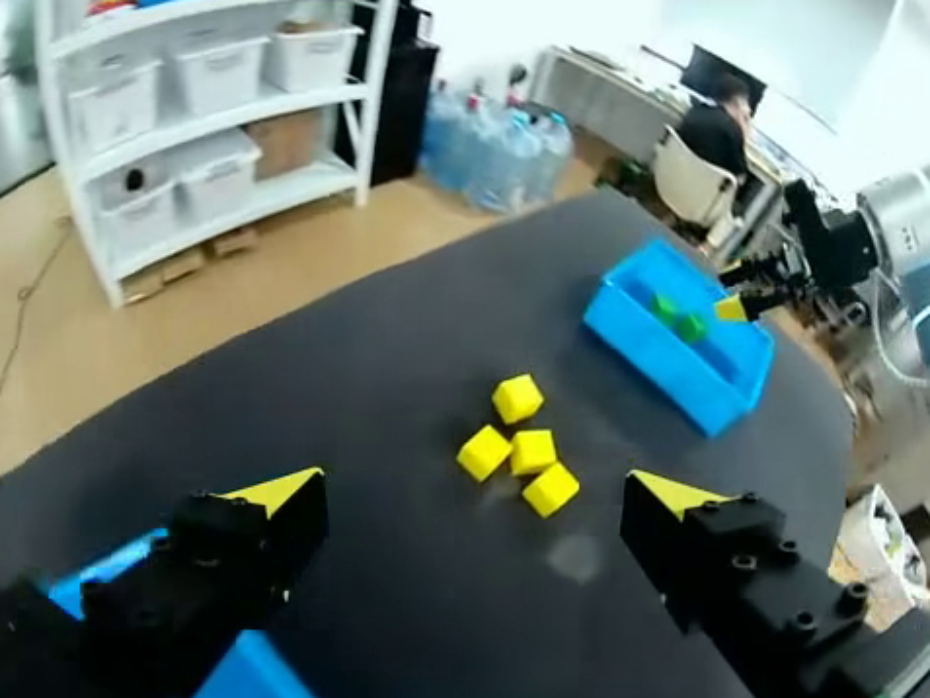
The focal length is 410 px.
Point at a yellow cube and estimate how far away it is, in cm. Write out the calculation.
Pixel: (482, 455)
Edges: (468, 469), (502, 435)
Size in pixels = √((502 - 468)² + (469 - 435)²) = 48 px
Actual size ≈ 4.0 cm
Depth = focal length · actual size / size in pixels = 410 · 4.0 / 48 = 34.2 cm
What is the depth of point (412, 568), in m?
0.269
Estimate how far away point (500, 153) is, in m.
1.606
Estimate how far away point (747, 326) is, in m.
0.468
